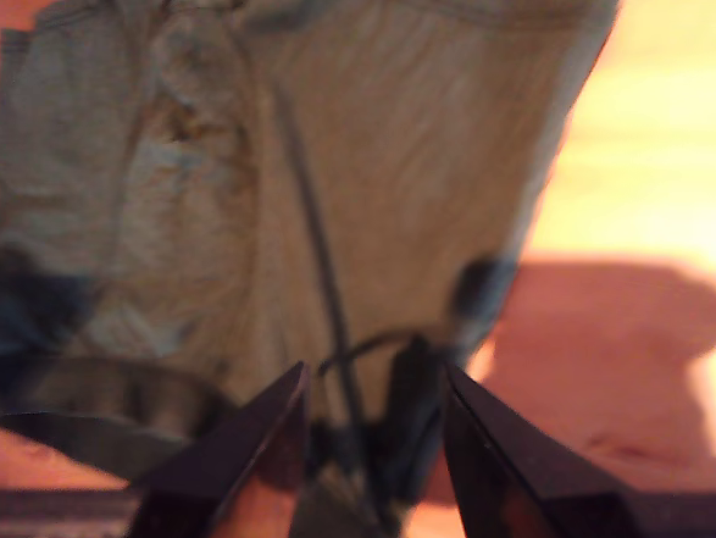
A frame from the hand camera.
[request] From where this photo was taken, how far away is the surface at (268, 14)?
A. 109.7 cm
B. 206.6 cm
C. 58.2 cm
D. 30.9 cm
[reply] D. 30.9 cm
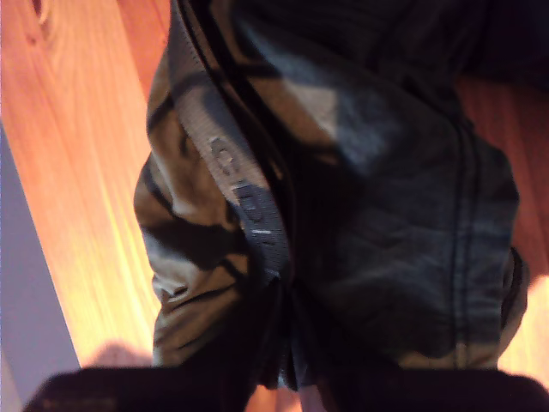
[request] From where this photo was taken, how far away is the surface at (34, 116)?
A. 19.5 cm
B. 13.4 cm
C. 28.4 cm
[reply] A. 19.5 cm
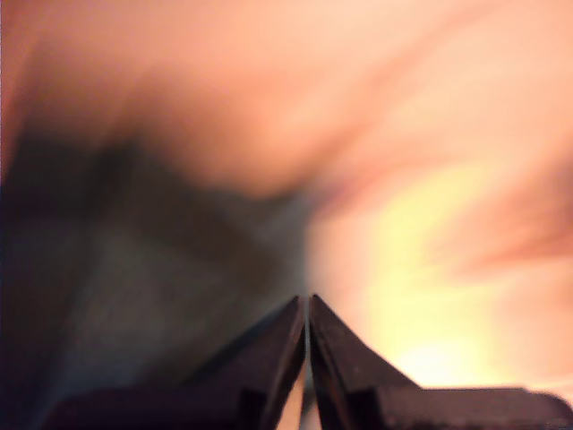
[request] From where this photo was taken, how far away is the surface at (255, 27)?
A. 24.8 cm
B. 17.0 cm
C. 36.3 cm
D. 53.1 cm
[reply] A. 24.8 cm
